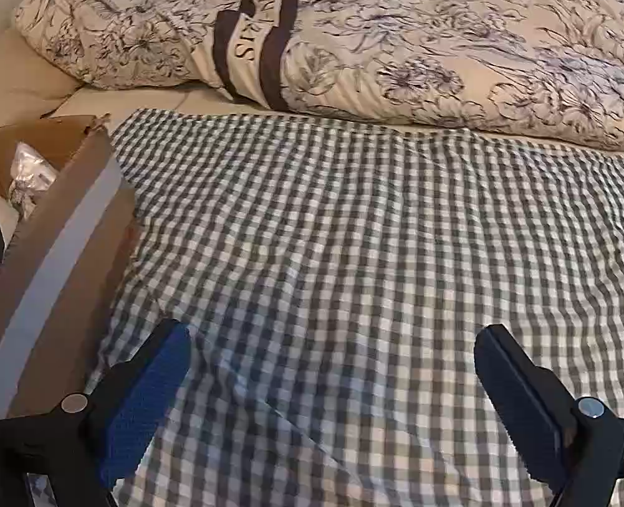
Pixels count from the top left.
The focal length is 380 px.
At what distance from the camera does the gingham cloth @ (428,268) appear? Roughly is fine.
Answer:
14 in.
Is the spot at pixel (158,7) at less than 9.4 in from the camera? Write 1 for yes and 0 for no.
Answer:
0
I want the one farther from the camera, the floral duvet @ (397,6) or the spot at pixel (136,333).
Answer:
The floral duvet @ (397,6).
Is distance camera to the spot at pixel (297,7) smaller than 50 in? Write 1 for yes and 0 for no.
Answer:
1
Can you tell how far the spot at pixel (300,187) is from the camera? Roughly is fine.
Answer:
17 in.
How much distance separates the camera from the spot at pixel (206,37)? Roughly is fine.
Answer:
19 in.
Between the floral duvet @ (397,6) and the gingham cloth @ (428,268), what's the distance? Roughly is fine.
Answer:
20 in.
